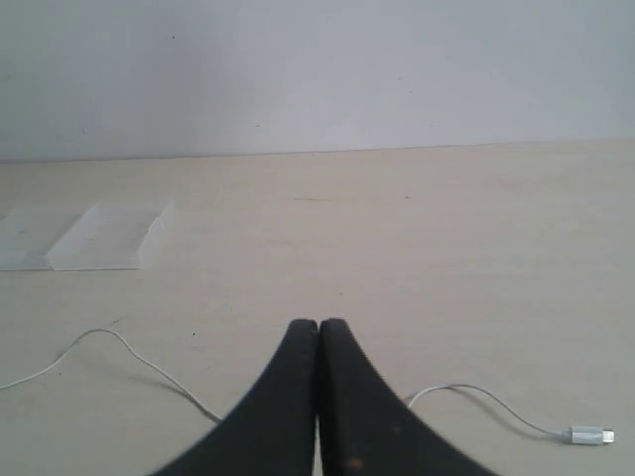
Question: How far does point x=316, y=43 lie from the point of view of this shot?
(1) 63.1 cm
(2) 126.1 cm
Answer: 1

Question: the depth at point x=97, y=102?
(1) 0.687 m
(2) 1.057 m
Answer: 1

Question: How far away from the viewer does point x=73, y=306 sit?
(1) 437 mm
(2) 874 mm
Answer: 1

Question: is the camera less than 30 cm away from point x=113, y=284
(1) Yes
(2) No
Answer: 2

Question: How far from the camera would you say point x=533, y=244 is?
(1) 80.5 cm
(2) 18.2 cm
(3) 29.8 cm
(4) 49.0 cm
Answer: 4

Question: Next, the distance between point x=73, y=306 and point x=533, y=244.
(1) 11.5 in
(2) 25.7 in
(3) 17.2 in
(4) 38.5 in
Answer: 3

